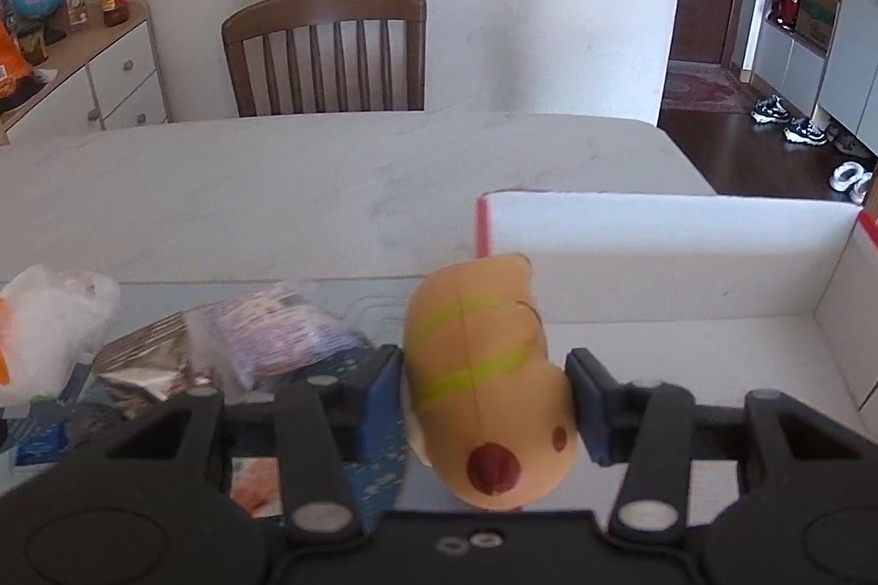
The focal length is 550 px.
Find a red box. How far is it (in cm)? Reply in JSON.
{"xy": [872, 316], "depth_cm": 31.2}
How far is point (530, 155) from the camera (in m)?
0.59
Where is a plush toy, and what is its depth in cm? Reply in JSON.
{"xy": [486, 383], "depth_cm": 11.7}
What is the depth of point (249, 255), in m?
0.44
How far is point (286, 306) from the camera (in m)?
0.35
